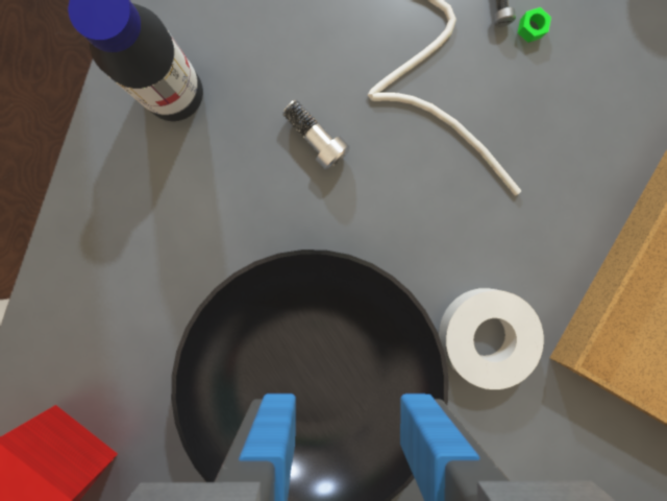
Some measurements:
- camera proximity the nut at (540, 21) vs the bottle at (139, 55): the bottle
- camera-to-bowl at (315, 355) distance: 312 mm
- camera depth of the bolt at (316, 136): 297 mm
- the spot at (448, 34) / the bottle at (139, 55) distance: 219 mm
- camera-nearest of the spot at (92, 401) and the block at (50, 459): the block at (50, 459)
